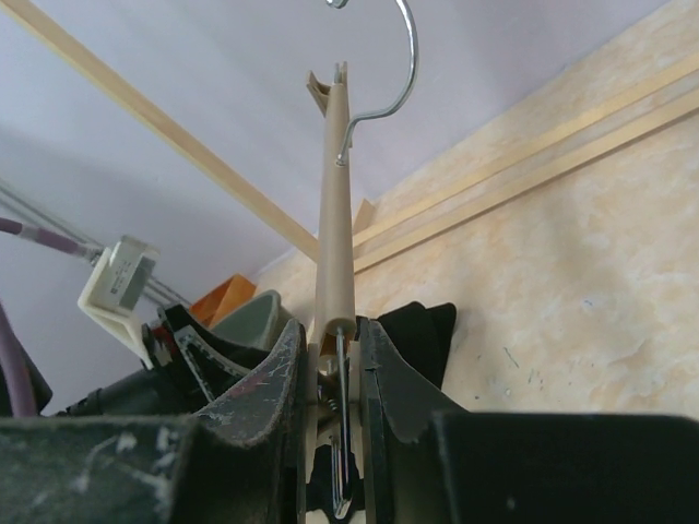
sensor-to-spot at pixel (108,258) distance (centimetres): 26.3
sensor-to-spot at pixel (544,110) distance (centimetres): 52.5
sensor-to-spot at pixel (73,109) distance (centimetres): 74.1
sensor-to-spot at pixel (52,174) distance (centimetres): 84.4
